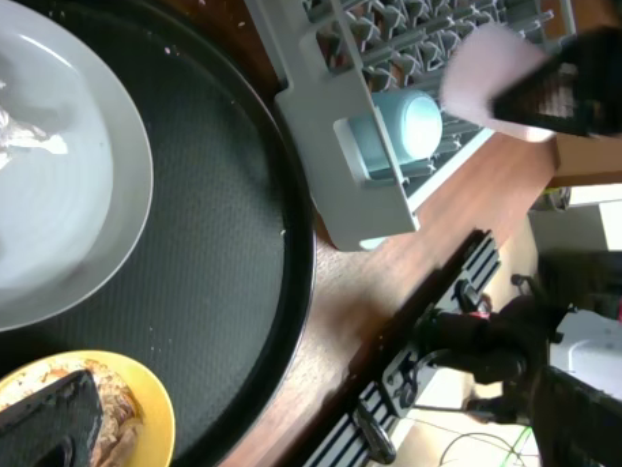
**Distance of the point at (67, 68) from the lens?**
28.2 centimetres

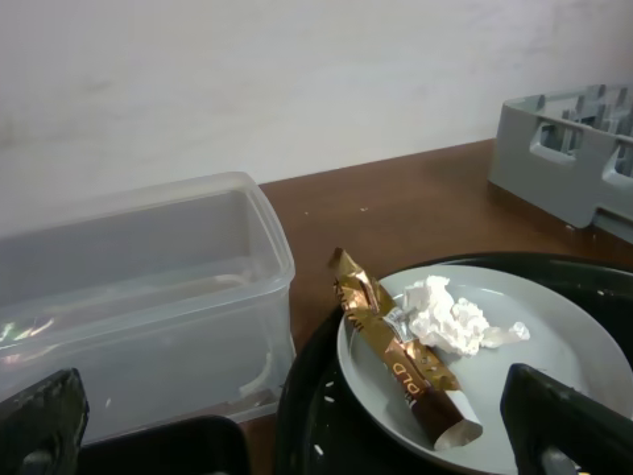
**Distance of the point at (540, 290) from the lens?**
34.7 centimetres

